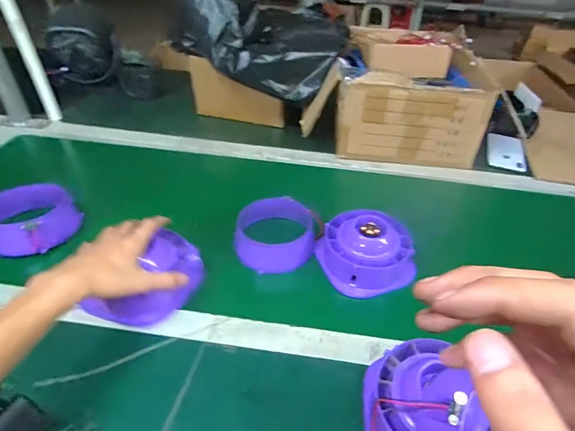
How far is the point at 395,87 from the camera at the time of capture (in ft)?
2.259

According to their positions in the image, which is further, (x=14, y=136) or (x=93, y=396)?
(x=14, y=136)

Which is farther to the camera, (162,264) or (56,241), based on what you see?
(56,241)

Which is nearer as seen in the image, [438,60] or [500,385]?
[500,385]

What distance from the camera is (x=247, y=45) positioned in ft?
2.519

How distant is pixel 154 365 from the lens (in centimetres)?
45.1

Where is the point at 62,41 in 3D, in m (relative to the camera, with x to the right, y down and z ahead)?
(-0.537, -0.421, 0.970)

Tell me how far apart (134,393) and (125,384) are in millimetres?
17

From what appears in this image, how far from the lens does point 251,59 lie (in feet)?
2.409

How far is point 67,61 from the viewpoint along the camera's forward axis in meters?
0.979

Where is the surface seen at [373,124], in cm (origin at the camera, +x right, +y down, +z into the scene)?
(17.4, -18.1, 74.5)

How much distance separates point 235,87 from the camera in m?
0.914

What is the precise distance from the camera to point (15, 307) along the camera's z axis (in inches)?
14.34

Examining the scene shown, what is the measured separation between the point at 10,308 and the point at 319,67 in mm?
649

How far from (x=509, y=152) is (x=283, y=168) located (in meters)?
0.626

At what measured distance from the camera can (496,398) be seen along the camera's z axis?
4.52 inches

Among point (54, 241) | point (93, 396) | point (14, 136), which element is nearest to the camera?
point (93, 396)

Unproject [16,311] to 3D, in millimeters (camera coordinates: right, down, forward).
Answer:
(-239, 85, 361)

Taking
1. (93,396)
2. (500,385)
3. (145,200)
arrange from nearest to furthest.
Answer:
1. (500,385)
2. (93,396)
3. (145,200)

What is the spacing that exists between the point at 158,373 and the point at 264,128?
0.680 m

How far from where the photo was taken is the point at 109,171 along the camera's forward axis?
3.329 feet

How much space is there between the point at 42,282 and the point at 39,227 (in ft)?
0.755

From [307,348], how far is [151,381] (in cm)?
17.8
